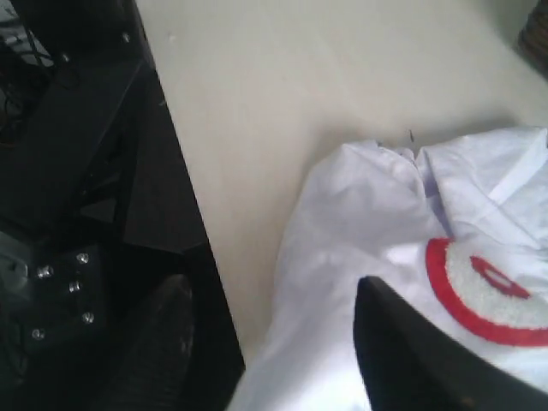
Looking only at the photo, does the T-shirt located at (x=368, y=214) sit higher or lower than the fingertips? Higher
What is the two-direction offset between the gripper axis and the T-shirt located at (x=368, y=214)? Right 3.0 in / down 2.4 in
